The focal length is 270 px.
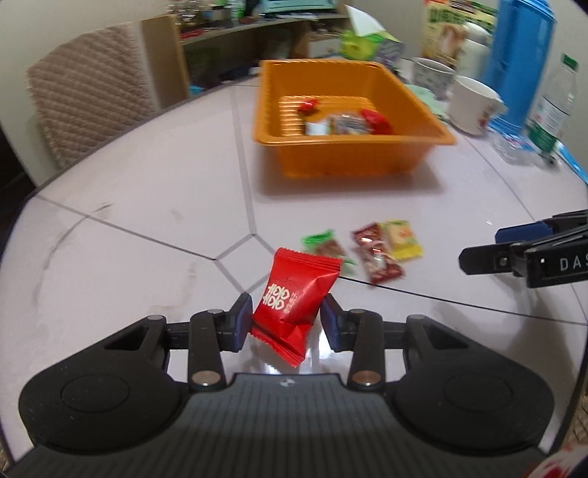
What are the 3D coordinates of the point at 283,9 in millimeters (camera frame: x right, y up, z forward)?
(-15, 947, 881)

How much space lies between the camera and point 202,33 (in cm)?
72.5

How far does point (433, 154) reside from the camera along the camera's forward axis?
0.337m

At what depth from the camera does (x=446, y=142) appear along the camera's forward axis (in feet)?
0.785

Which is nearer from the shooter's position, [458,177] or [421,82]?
[458,177]

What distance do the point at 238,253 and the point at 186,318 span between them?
7.5 cm

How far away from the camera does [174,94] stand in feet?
3.008

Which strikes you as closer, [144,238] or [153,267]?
[153,267]

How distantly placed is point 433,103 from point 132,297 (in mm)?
525

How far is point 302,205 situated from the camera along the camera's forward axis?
281mm

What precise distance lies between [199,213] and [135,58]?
872mm

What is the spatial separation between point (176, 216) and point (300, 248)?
0.447 ft

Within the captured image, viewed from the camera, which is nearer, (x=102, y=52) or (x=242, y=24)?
(x=102, y=52)

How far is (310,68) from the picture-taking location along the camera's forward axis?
406 mm

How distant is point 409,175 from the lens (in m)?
0.309

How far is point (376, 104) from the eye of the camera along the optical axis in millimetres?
409

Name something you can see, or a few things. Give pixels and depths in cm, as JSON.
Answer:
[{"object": "orange tray", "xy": [353, 154], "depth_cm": 27.1}, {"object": "counter", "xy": [129, 228], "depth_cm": 26.9}]

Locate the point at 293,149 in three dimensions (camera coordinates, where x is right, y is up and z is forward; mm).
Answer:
(6, 82, 261)
